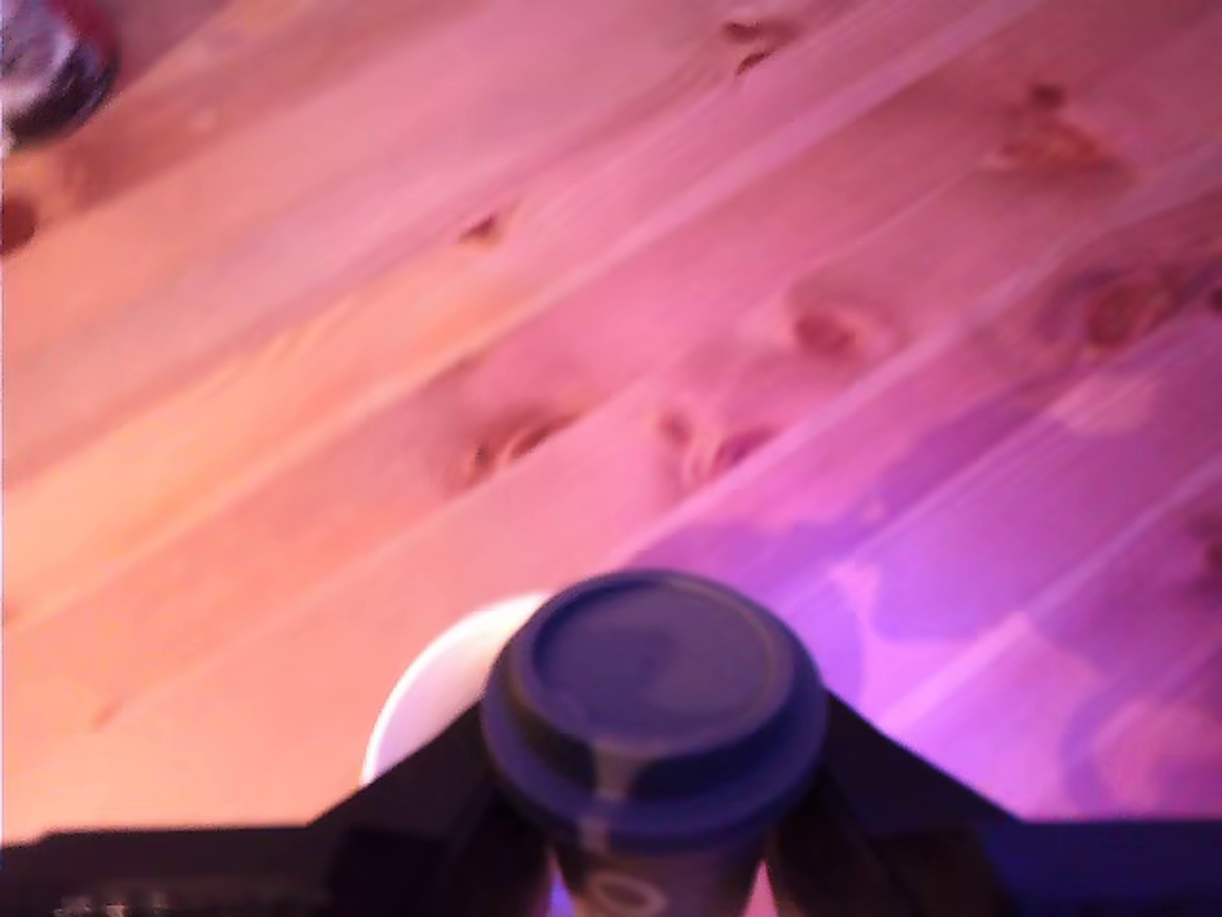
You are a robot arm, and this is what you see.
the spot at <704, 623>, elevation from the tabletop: 19.0 cm
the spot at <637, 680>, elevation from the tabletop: 19.5 cm
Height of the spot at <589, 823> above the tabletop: 19.8 cm
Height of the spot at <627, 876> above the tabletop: 19.1 cm
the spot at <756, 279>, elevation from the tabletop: 0.0 cm
